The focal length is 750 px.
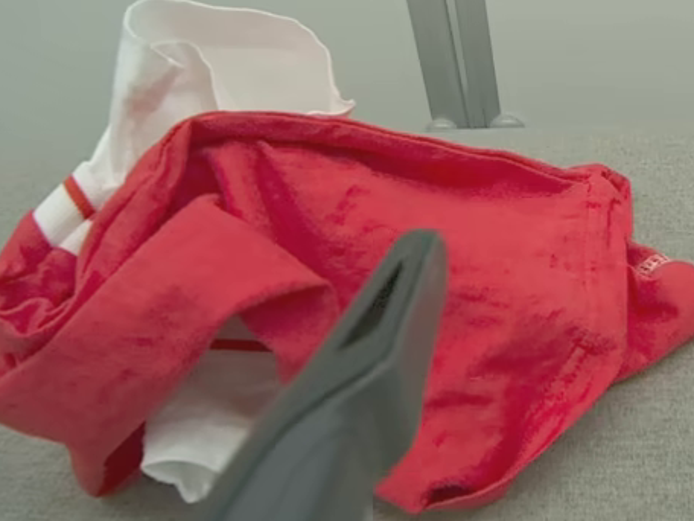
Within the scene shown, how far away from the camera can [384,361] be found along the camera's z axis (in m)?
0.088

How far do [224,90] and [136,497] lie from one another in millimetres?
136

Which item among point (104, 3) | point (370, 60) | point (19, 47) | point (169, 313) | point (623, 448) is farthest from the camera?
point (19, 47)

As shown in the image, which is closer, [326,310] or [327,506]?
[327,506]

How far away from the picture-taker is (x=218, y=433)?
24.3 centimetres

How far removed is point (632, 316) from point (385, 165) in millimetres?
102

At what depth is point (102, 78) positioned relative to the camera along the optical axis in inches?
35.45

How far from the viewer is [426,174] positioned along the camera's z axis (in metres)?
0.270

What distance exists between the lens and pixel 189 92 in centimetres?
25.6

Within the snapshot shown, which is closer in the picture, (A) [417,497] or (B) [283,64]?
(A) [417,497]

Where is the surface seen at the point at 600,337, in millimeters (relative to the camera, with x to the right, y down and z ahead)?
(81, 26, 237)

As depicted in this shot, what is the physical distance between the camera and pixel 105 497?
285 mm

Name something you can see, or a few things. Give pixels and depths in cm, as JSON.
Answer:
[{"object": "garment", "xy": [487, 294], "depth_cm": 23.6}]

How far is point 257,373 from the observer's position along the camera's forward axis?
0.253 m

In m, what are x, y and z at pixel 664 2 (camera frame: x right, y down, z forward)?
(0.292, -0.244, 0.649)

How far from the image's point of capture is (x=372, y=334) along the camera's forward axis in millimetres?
94

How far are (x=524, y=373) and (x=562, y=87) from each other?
564mm

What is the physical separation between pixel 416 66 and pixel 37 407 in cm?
61.0
